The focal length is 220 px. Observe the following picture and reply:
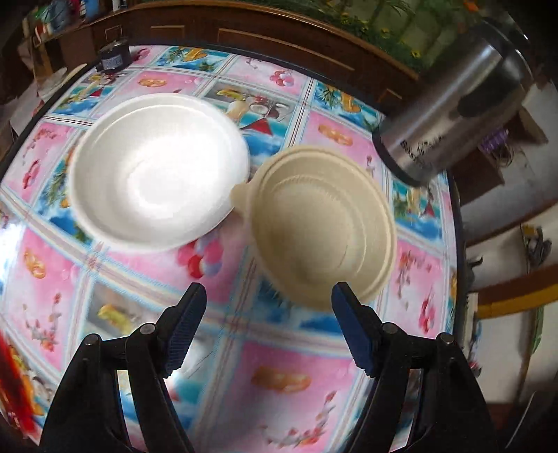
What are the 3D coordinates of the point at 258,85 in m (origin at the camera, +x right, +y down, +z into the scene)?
(-0.015, -0.215, 0.273)

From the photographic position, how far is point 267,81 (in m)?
0.28

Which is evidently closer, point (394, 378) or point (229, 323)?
point (394, 378)

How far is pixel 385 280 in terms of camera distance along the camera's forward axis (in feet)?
0.54

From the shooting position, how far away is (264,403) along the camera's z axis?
14.6cm

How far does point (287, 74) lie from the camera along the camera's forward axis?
299mm

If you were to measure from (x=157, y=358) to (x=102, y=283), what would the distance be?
0.455ft

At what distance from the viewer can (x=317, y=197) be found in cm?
22.6

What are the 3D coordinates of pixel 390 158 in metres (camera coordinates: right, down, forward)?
(0.177, -0.102, 0.264)

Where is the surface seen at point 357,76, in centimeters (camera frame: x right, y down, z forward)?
(42.1, -71.9, 76.9)

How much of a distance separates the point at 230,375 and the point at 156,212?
160mm

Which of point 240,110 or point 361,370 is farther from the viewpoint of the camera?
point 240,110

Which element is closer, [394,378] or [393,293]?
[394,378]

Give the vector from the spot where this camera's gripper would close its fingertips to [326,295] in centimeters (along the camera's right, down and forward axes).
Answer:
(4.8, 2.0, 3.4)

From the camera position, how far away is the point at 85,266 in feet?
0.48

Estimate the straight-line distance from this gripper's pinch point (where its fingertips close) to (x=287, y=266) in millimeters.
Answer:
65

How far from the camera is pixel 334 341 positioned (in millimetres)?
180

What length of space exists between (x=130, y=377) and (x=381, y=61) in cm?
114.5

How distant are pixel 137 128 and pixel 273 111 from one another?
17.5 centimetres

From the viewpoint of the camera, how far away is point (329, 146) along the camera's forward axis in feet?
0.85

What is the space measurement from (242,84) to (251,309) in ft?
0.98

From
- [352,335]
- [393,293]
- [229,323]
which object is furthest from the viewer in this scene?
[393,293]

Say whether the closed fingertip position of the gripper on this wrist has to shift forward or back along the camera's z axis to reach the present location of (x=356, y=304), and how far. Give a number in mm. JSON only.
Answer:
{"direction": "back", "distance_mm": 41}

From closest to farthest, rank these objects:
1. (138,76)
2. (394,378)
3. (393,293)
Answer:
(394,378) → (393,293) → (138,76)

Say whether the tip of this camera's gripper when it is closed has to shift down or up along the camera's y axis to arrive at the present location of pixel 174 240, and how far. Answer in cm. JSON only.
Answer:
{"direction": "up", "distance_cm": 2.7}

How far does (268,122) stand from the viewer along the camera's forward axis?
249 mm

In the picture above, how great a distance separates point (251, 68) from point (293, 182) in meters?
0.24
